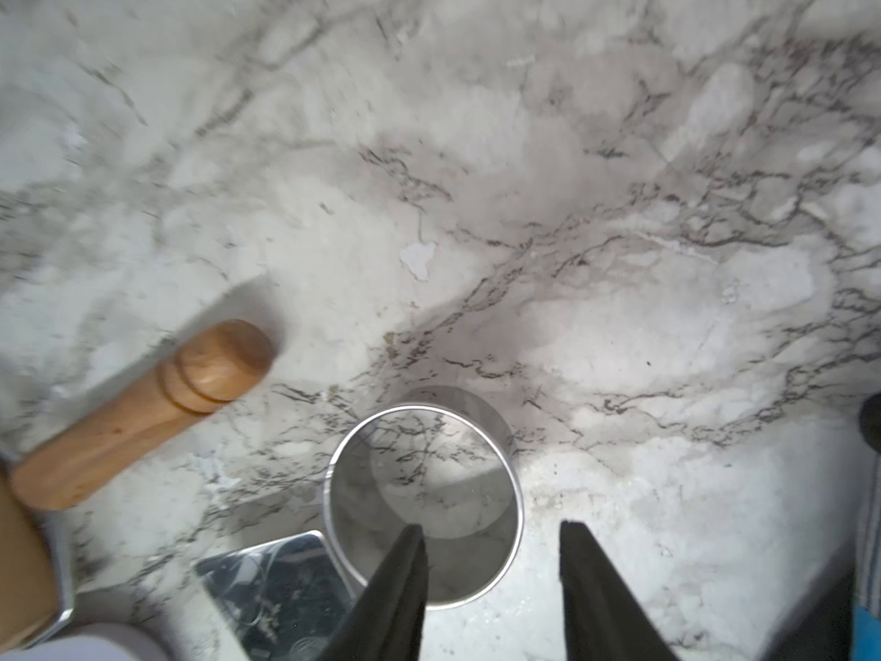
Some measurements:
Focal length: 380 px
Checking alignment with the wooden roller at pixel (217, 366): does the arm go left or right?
left

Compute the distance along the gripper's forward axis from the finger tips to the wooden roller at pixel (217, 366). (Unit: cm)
5.8 cm

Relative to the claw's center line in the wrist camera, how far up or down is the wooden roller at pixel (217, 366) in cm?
1.5 cm up

